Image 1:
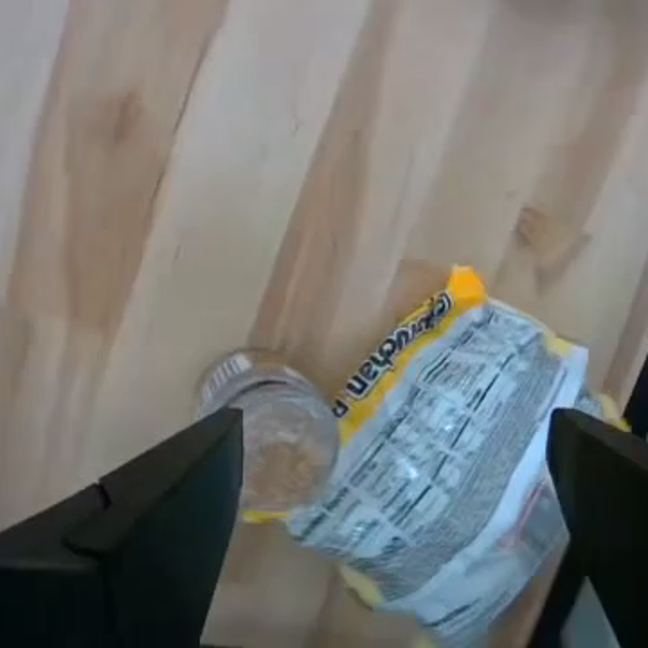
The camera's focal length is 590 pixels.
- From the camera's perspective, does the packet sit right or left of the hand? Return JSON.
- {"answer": "right"}
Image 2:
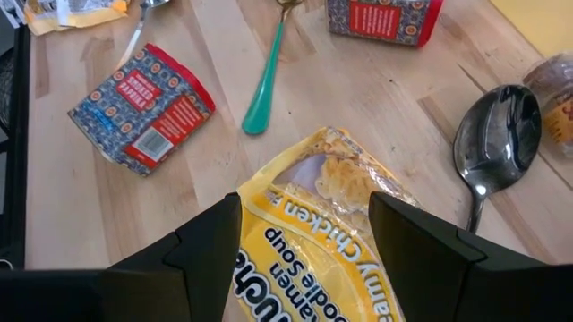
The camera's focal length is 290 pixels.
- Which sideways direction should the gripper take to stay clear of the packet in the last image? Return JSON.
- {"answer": "right"}
